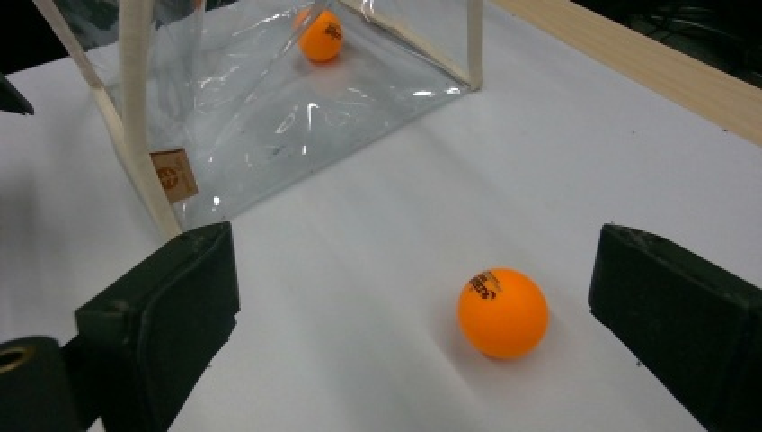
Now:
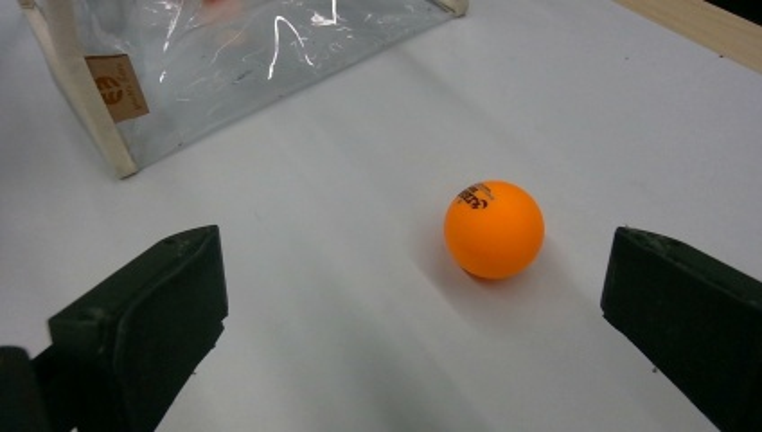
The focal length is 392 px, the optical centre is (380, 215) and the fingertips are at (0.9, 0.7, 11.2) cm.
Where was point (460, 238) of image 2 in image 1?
[473, 324]
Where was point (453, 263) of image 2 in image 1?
[468, 345]
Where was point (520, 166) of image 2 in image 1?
[529, 242]
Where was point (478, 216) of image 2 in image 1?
[488, 306]
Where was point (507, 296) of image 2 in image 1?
[518, 374]
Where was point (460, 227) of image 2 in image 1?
[473, 315]
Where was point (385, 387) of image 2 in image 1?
out of view
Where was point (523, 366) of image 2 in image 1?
out of view
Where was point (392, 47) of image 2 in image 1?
[412, 122]
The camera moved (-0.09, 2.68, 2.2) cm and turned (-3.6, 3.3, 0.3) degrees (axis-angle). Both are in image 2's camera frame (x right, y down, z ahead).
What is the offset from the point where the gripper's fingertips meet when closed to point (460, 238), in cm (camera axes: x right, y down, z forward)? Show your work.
Same point in image 1: (473, 324)
Lens distortion: small
Corrected for the turn = (473, 324) rotated by (3.6, -3.3, -0.3) degrees = (449, 296)
Disparity in y = 296 − 238 = 58 px
Pixels from centre = 296 − 215 = 81 px
Depth = (focal length × move down − pixels from centre × move ahead) ÷ disparity = (392 × 2.68 − 81 × 2.2) ÷ 58 = (1050.56 − 178.2) ÷ 58 = 872.36 ÷ 58 = 15.0 cm
Right of the camera = (x − centre x) × depth ÷ focal length = (460 − 380) × 15.0 ÷ 392 = 3.1 cm
Down from the camera = (y − centre y) × depth ÷ focal length = (238 − 215) × 15.0 ÷ 392 = 0.9 cm
From the fingertips = (right, down, depth) − fingertips = (3.1, 0.9, 15.0) − (0.9, 0.7, 11.2) = (2.2, 0.2, 3.8) cm
Would the fingertips close on that exact spot? no
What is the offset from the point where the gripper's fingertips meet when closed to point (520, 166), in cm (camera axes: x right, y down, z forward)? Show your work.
Same point in image 1: (529, 242)
Lens distortion: small
Corrected for the turn = (529, 242) rotated by (3.6, -3.3, -0.3) degrees = (503, 216)
Disparity in y = 216 − 166 = 50 px
Pixels from centre = 216 − 215 = 1 px
Depth = (focal length × move down − pixels from centre × move ahead) ÷ disparity = (392 × 2.68 − 1 × 2.2) ÷ 50 = (1050.56 − 2.2) ÷ 50 = 1048.36 ÷ 50 = 21.0 cm
Right of the camera = (x − centre x) × depth ÷ focal length = (520 − 380) × 21.0 ÷ 392 = 7.5 cm
Down from the camera = (y − centre y) × depth ÷ focal length = (166 − 215) × 21.0 ÷ 392 = -2.6 cm
From the fingertips = (right, down, depth) − fingertips = (7.5, -2.6, 21.0) − (0.9, 0.7, 11.2) = (6.6, -3.3, 9.8) cm
Would the fingertips close on that exact spot? no
